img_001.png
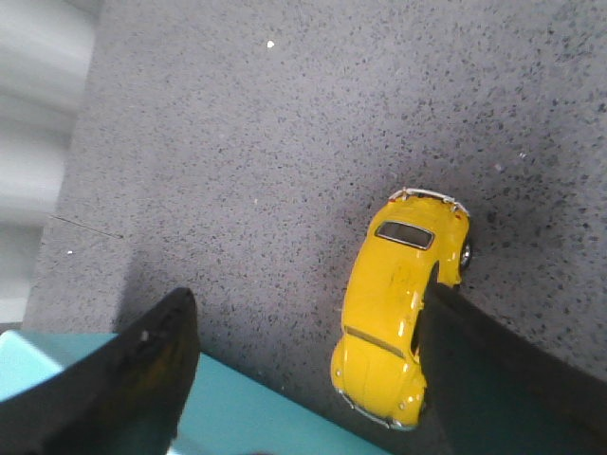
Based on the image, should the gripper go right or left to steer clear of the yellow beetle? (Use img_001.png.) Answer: left
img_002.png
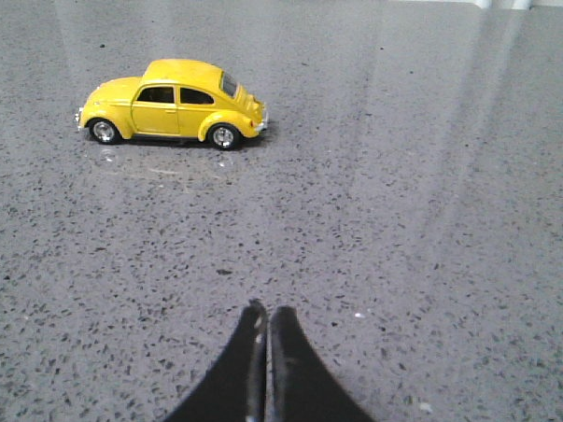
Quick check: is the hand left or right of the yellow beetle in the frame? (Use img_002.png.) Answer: right
